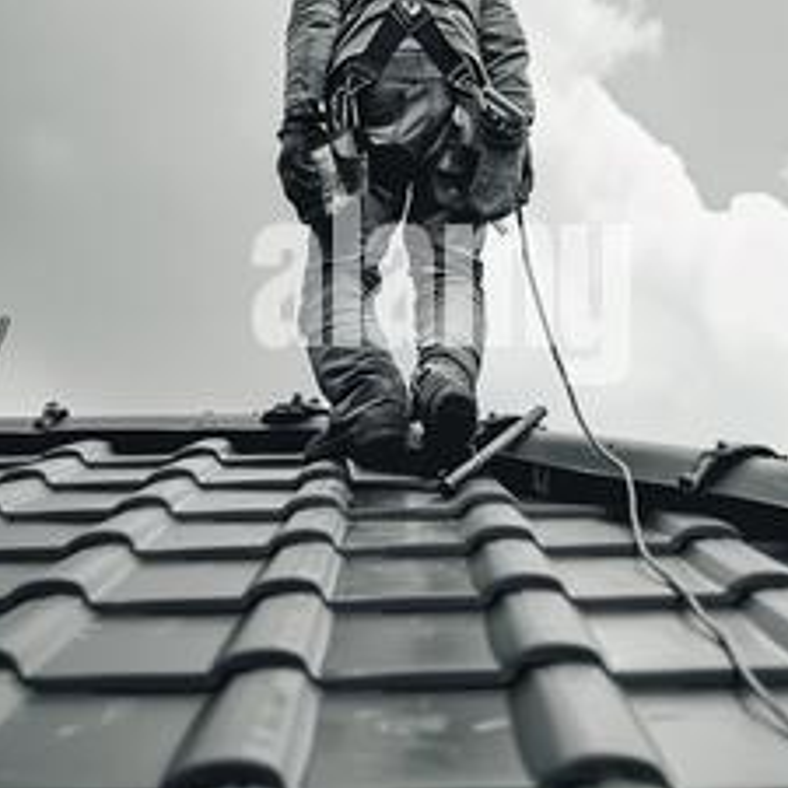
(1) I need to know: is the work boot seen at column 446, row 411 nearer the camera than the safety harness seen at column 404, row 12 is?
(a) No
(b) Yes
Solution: (b)
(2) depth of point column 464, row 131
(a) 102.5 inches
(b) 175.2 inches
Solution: (b)
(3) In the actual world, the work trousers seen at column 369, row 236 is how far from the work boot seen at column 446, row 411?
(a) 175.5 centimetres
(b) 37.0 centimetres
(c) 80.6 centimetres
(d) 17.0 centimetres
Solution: (c)
